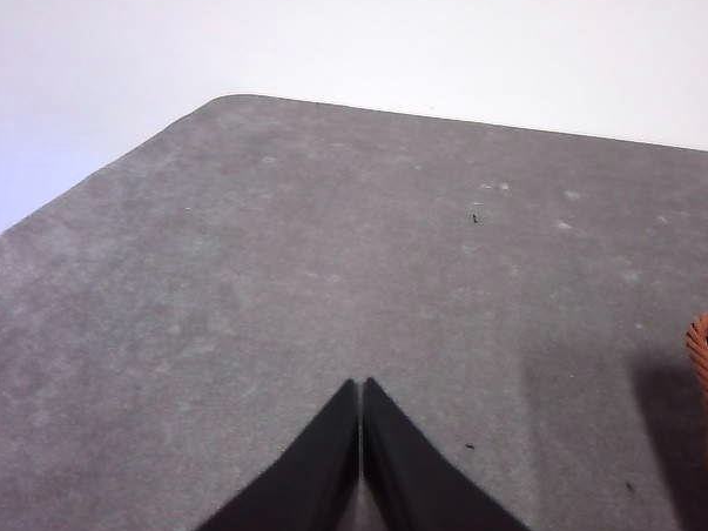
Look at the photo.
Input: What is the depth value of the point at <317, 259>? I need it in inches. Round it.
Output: 16 in
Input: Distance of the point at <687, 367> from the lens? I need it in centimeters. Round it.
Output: 32 cm
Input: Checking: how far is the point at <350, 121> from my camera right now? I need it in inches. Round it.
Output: 27 in
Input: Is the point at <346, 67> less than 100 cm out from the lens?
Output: yes
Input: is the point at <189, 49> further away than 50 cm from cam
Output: yes
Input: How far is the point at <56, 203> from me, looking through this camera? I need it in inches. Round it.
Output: 17 in
